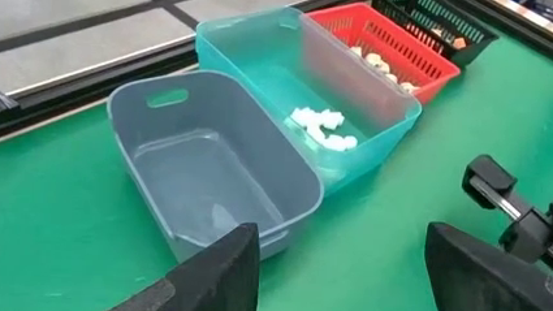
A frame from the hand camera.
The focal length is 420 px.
To reach the teal bin @ 269,48, which vertical direction in the picture must the grey bin @ 220,172 travel?
A. down B. up
Answer: B
Which sideways move, left or right, lines the gripper up with the teal bin @ 269,48?
A. left B. right
Answer: A
What direction should the gripper shift laterally to get farther from the grey bin @ 220,172?
A. left B. right
Answer: B
Does a forward translation of 90 cm carry the gripper's fingertips past the point level with the teal bin @ 269,48?
A. Yes B. No
Answer: A
